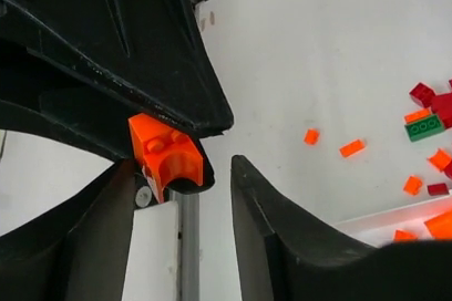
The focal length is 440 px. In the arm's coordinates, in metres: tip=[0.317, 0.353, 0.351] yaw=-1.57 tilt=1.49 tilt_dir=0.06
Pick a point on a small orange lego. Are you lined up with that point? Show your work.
Small orange lego: at (167, 156)
Where the gripper would land, going straight down: (182, 165)
Offset right in the picture ~ 0.007 m, ignoring height (the point only appears left of the landing spot because of the viewpoint)
Offset up in the picture ~ -0.006 m, ignoring height (the point only appears above the landing spot because of the viewpoint)
Picture right, in the arm's axes = (cos(yaw), sin(yaw)) = (cos(-1.57), sin(-1.57)) = (0.001, -1.000)
Picture up, in the arm's axes = (-sin(yaw), cos(yaw)) = (1.000, 0.001)
Move = offset right * picture right + offset up * picture up = 0.007 * (0.001, -1.000) + (-0.006) * (1.000, 0.001) = (-0.006, -0.007) m
Target = tip + move = (0.317, 0.353) + (-0.006, -0.007) = (0.311, 0.346) m
Length of the move = sqrt((-0.006)**2 + (-0.007)**2) = 0.009 m
Lined up (within 0.02 m)? 0.009 < 0.02, so yes
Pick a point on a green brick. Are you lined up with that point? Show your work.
Green brick: at (421, 128)
Where the gripper would land, going straight down: (182, 165)
Offset right in the picture ~ 0.058 m
Offset up in the picture ~ 0.152 m
Picture right, in the arm's axes = (cos(yaw), sin(yaw)) = (cos(-1.57), sin(-1.57)) = (0.001, -1.000)
Picture up, in the arm's axes = (-sin(yaw), cos(yaw)) = (1.000, 0.001)
Move = offset right * picture right + offset up * picture up = 0.058 * (0.001, -1.000) + 0.152 * (1.000, 0.001) = (0.152, -0.058) m
Target = tip + move = (0.317, 0.353) + (0.152, -0.058) = (0.469, 0.295) m
Length of the move = sqrt(0.152**2 + (-0.058)**2) = 0.163 m
Lined up (within 0.02 m)? 0.163 >= 0.02, so no
